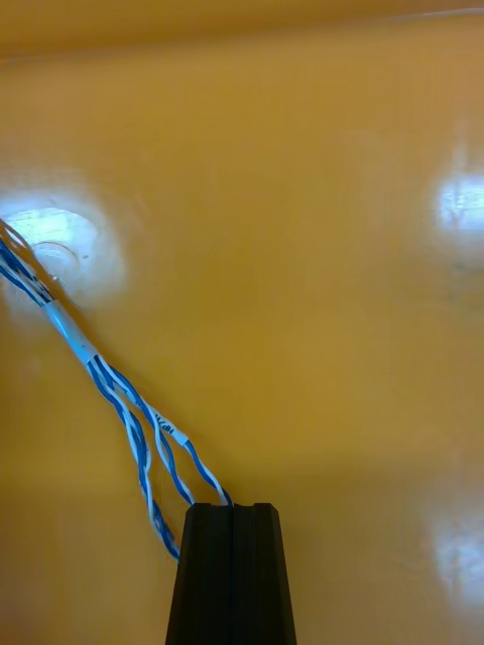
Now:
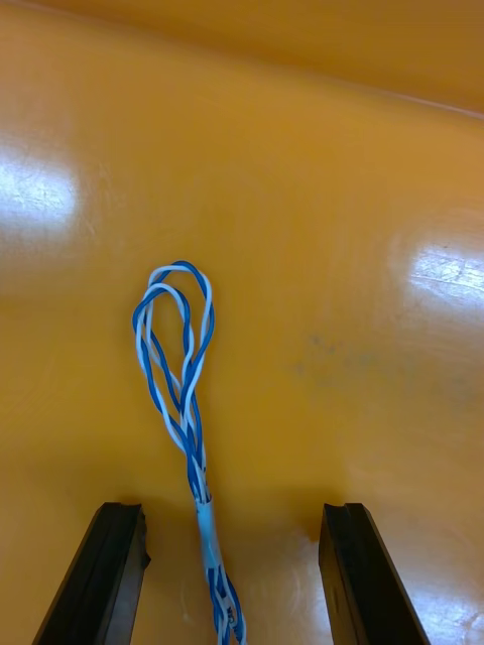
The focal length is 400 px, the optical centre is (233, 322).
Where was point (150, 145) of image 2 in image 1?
[260, 131]
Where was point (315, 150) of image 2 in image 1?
[413, 86]
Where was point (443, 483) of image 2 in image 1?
out of view
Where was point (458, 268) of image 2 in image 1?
out of view
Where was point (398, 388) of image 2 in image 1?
out of view
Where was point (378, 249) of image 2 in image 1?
out of view
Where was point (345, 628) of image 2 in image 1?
on the gripper
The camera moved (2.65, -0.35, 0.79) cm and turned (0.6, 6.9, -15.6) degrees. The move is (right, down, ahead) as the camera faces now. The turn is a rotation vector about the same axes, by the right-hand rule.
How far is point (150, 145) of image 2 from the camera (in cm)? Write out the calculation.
Match in image 1: (260, 131)
Lens distortion: small
Without the rotation = (260, 131) rotated by (-0.6, -6.9, 15.6) degrees = (262, 145)
Parallax in x = 262 − 150 = 112 px
Pixels from centre = 262 − 233 = 29 px
Depth = (focal length × move right − pixels from centre × move ahead) / parallax = (400 × 2.65 − 29 × 0.79) / 112 = (1060 − 22.91) / 112 = 1037.09 / 112 = 9.3 cm
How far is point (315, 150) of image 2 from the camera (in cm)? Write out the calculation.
Match in image 1: (413, 86)
Lens distortion: small
Without the rotation = (413, 86) rotated by (-0.6, -6.9, 15.6) degrees = (409, 151)
Parallax in x = 409 − 315 = 94 px
Pixels from centre = 409 − 233 = 176 px
Depth = (focal length × move right − pixels from centre × move ahead) / parallax = (400 × 2.65 − 176 × 0.79) / 94 = (1060 − 139.04) / 94 = 920.96 / 94 = 9.8 cm
